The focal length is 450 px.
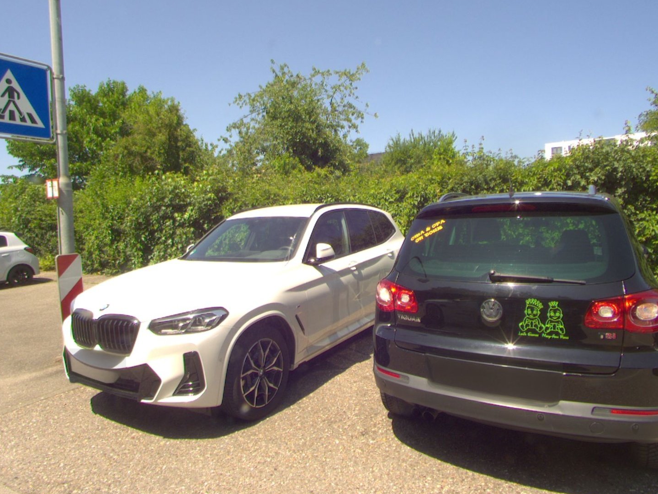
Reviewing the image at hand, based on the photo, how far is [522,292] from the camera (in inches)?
93.8

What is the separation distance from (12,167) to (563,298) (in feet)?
108

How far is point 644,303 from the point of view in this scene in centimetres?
228

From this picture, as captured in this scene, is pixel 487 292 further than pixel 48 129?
No

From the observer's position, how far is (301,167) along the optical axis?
1391cm

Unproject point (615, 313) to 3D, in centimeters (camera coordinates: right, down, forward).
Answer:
(143, 32, 229)

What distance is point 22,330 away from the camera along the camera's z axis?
666 centimetres

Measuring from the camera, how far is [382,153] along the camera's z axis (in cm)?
2908

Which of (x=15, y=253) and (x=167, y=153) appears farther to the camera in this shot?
(x=167, y=153)

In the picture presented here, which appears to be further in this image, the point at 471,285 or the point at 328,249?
the point at 328,249

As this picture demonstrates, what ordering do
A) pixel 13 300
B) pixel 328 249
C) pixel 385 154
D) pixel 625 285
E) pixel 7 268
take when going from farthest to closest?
pixel 385 154
pixel 7 268
pixel 13 300
pixel 328 249
pixel 625 285

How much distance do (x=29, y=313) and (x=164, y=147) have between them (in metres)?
9.63

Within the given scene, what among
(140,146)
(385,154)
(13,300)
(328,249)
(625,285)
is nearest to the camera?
(625,285)

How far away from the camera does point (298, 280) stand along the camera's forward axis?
3973mm

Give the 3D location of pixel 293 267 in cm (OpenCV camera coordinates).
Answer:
(-33, 18, 404)

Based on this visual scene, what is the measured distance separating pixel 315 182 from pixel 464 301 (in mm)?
9245

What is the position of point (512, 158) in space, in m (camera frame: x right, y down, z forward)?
(3.23, -1.51, 8.03)

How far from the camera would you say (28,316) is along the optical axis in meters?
7.62

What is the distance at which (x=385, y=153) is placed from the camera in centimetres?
2900

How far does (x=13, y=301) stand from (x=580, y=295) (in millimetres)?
10345

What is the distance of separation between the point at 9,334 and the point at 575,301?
7.32 metres

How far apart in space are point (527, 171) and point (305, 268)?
4.97 metres

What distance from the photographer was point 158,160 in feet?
52.7
